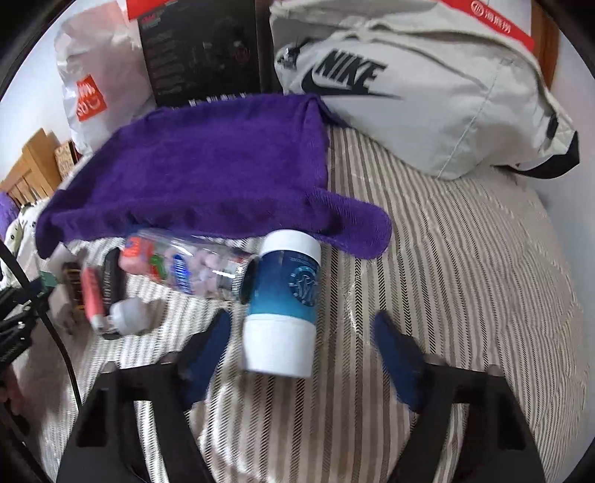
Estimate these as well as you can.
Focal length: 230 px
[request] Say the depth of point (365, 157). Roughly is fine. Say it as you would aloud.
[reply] twenty-two centimetres
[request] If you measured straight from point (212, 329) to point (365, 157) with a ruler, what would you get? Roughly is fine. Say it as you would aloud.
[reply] twenty-one centimetres
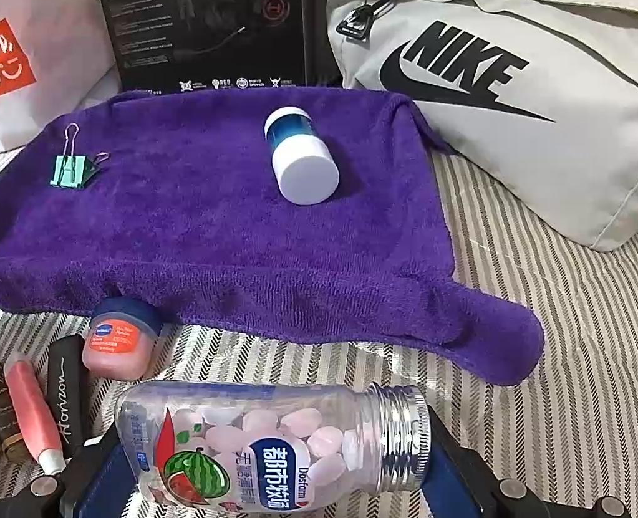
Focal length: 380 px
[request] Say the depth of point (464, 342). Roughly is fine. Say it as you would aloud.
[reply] fifteen centimetres
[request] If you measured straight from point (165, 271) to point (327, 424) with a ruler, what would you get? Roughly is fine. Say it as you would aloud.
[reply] ten centimetres
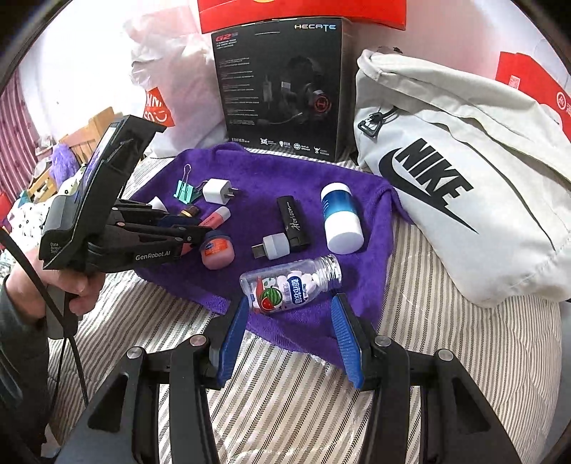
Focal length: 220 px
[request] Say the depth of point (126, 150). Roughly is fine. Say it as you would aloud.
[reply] ten centimetres
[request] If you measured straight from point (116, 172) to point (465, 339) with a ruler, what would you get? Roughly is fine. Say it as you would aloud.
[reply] thirty-two centimetres
